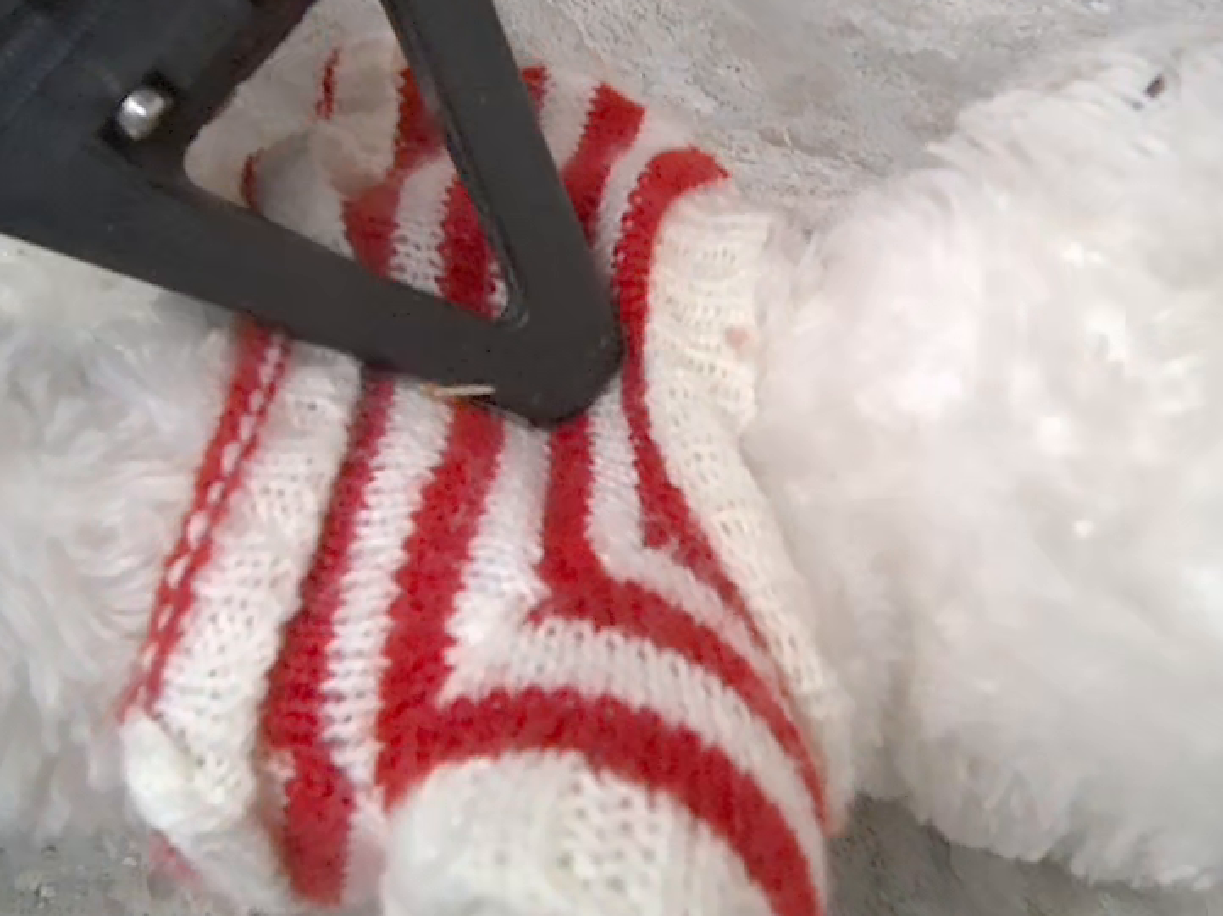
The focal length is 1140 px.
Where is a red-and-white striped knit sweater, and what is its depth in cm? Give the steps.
Position in the image: (481, 684)
Edges: (137, 663), (787, 557)
Size in pixels = √((787 - 137)² + (663 - 557)²) = 659 px
Actual size ≈ 7.2 cm
Depth = focal length × actual size / size in pixels = 1140 × 7.2 / 659 = 12.5 cm
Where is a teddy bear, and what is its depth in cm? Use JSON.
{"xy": [1115, 495], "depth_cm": 13.6}
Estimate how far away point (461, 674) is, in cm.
11.7
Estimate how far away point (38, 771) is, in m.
0.138
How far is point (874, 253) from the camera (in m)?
0.153
